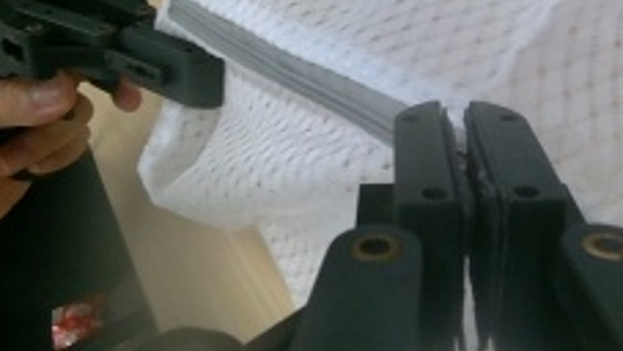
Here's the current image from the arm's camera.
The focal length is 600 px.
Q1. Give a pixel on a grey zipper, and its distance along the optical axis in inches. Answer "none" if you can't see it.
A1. (275, 69), 6.9 inches

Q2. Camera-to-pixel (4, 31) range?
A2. 8.1 inches

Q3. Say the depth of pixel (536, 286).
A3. 2.9 inches

